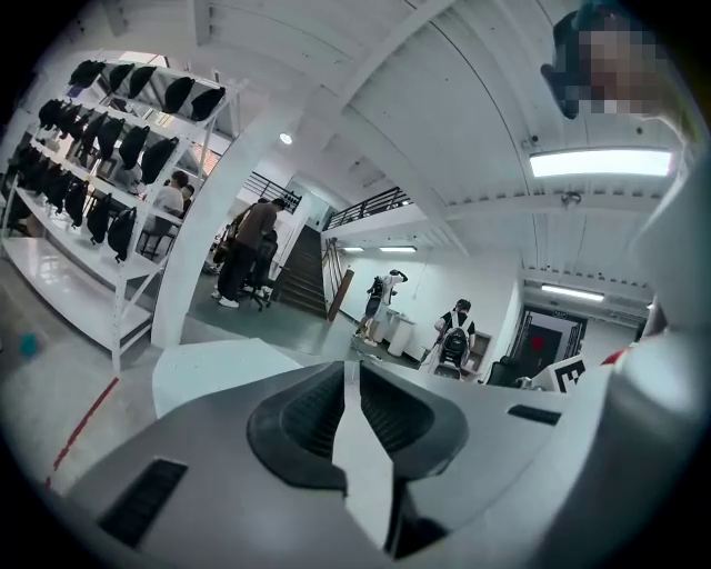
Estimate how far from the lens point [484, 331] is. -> About 2.26 m.
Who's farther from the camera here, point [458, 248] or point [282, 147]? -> Point [282, 147].
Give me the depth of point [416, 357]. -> About 3.03 m.
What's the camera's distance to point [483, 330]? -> About 2.29 m.
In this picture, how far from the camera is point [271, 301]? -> About 2.99 m.
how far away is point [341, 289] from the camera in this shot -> About 3.79 m.
